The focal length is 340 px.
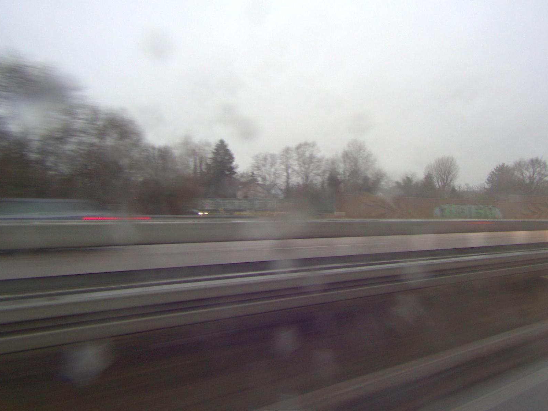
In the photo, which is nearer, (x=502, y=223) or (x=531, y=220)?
(x=502, y=223)

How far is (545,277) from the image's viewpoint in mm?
6706

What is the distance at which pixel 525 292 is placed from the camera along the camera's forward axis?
5.50 metres

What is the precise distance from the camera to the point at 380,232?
13.5ft

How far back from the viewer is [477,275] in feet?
17.1

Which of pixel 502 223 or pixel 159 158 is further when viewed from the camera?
pixel 159 158

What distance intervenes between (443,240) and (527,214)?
2.16 meters

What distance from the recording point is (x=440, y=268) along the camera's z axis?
445 cm

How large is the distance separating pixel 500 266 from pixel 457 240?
2.29ft

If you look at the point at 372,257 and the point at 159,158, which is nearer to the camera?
the point at 372,257

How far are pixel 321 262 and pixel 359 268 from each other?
58 cm

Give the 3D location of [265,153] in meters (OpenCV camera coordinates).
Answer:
(-1.89, -11.25, 75.89)

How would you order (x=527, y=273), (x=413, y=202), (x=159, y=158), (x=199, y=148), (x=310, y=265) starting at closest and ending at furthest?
(x=310, y=265) → (x=527, y=273) → (x=159, y=158) → (x=199, y=148) → (x=413, y=202)

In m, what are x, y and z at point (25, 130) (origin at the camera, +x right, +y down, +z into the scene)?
(-17.87, -5.18, 24.80)

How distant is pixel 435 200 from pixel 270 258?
48167mm

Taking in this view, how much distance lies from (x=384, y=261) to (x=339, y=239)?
3.17 ft

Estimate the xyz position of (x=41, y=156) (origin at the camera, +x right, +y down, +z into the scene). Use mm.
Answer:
(-16946, -3441, 25090)

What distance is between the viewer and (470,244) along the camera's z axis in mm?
6098

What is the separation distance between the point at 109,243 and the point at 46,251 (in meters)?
0.41

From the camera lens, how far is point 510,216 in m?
5.77

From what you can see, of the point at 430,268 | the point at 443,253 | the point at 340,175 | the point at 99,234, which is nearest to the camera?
the point at 99,234

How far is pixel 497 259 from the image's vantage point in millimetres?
5102

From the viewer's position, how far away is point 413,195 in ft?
147
